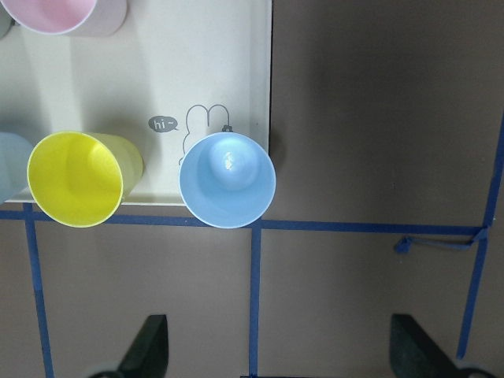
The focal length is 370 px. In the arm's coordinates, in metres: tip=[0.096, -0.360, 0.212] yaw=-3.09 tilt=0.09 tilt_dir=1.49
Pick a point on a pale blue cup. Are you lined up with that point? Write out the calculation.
Pale blue cup: pixel (226, 179)
Spot straight below the gripper: (269, 201)
Error right in the picture ≈ -0.044 m
Error up in the picture ≈ 0.025 m
Picture right, in the arm's axes = (cos(yaw), sin(yaw)) = (cos(-3.09), sin(-3.09)) = (-0.999, -0.052)
Picture up, in the arm's axes = (-sin(yaw), cos(yaw)) = (0.052, -0.999)
Move = error right × picture right + error up × picture up = -0.044 × (-0.999, -0.052) + 0.025 × (0.052, -0.999) = (0.045, -0.023) m
Target = tip + move = (0.096, -0.360) + (0.045, -0.023) = (0.141, -0.383) m
Length of the move = √(0.045² + (-0.023)²) = 0.051 m
Lined up (within 0.02 m)? 0.051 ≥ 0.02, so no
